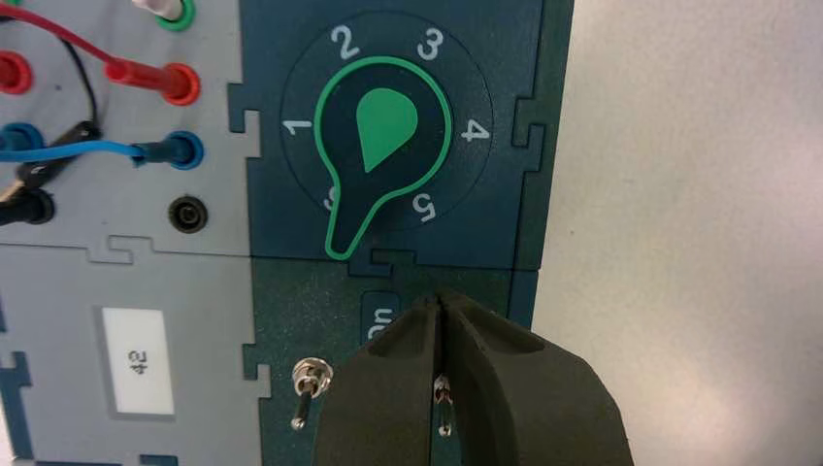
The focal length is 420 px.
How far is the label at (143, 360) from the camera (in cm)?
17.9
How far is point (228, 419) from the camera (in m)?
0.18
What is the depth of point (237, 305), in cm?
16.5
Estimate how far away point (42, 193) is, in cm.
15.0
